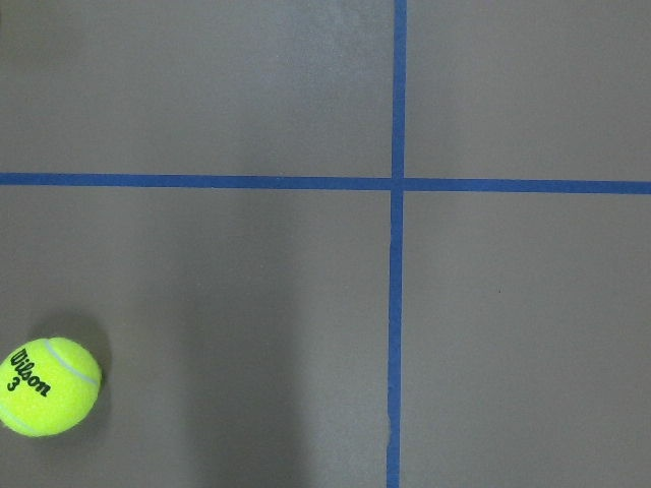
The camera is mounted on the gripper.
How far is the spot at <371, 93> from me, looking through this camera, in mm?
381 mm
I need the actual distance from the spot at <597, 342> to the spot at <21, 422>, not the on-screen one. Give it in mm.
425 mm
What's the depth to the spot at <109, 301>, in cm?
38.0 cm
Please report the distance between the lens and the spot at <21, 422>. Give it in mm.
312 mm
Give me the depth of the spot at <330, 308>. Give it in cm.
37.6 cm
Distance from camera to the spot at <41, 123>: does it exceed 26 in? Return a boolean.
false
